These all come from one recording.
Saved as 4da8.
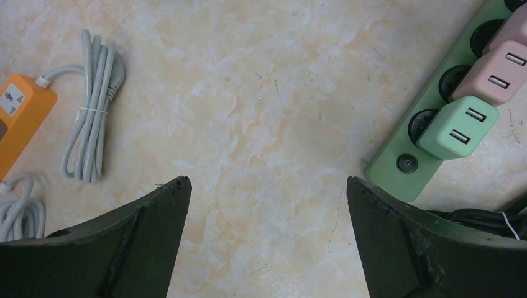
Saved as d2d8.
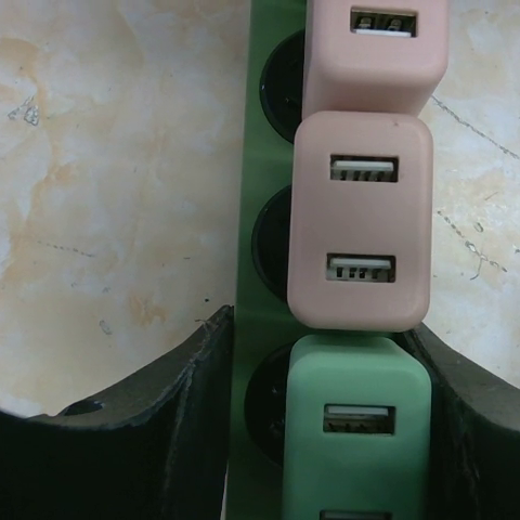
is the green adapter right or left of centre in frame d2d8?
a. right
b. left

a

